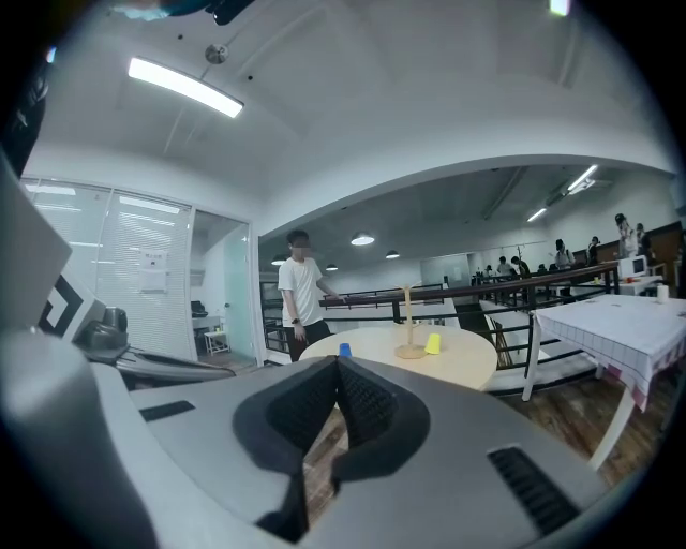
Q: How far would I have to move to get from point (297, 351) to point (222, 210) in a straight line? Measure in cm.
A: 228.6 cm
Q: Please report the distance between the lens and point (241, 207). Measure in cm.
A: 233.5 cm
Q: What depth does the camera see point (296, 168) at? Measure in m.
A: 2.268 m
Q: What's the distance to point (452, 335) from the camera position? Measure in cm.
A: 82.5 cm
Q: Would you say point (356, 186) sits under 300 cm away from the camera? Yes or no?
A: Yes
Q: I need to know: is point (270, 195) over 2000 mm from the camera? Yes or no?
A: Yes
